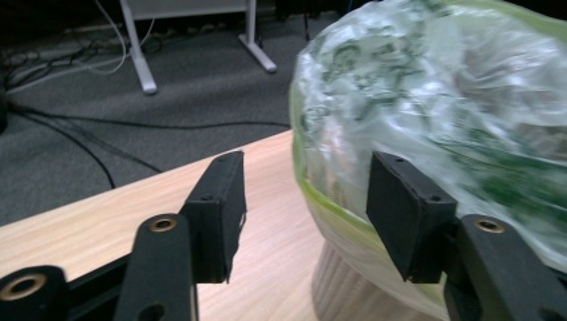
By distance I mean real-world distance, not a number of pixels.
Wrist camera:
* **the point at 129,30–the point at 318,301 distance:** 1.804 m
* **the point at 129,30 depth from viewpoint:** 1.606 m
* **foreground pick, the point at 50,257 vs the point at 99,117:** the point at 50,257
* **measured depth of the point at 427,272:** 0.077 m
